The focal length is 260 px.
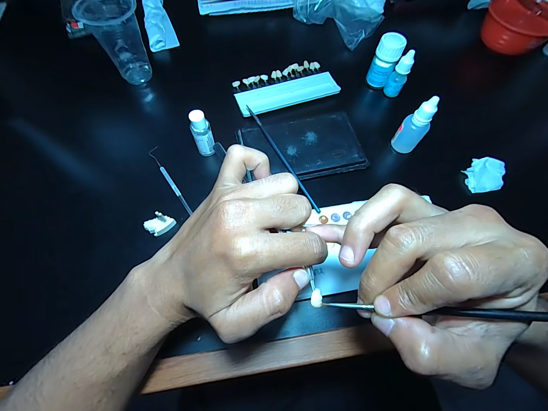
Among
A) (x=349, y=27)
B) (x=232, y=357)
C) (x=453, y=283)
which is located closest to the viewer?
(x=453, y=283)

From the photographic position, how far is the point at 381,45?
0.34 metres

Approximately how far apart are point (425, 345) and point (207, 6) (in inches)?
21.87

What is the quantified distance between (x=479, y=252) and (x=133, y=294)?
0.20 meters

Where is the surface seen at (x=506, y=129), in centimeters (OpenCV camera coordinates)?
(49.5, -16.1, 54.4)

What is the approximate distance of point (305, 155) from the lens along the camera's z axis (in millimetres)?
319

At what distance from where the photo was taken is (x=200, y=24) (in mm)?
444

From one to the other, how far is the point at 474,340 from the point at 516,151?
64.3 centimetres

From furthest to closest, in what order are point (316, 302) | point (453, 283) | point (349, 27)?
point (349, 27) > point (316, 302) > point (453, 283)

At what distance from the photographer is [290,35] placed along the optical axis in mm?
464

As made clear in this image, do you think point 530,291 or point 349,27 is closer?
point 530,291

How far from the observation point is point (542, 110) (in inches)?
19.79

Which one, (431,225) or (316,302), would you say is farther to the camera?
(316,302)

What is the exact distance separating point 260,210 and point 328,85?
0.30m

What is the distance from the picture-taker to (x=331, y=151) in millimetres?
323

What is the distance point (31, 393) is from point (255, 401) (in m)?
0.34

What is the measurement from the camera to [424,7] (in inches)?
20.55

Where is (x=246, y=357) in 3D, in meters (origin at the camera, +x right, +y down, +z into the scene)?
(-0.025, 0.140, 0.233)

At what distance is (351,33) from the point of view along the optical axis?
1.357 ft

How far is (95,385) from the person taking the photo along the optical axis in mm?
166

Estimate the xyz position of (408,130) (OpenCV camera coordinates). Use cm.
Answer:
(16.4, -9.2, 31.3)

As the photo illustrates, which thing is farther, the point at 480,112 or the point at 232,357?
the point at 480,112

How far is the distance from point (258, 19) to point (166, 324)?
0.50m
